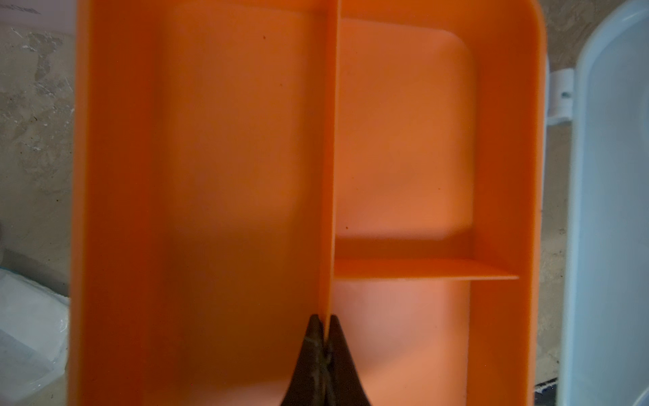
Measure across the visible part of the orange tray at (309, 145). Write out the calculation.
Physical size ~ 16.8 cm
Edge pixels: (74, 203), (540, 203)
Size in pixels = 540 - 74 = 466 px
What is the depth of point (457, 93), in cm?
10.7
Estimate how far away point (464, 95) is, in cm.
10.7
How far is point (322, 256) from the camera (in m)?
0.104
